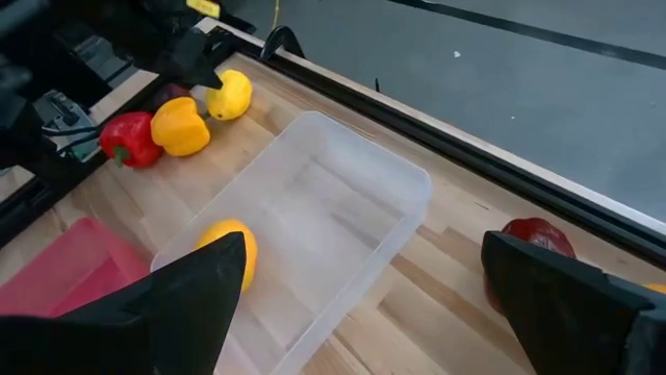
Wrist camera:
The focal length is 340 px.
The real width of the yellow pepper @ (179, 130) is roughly 7 cm.
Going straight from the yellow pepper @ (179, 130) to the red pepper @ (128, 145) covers 9 cm.
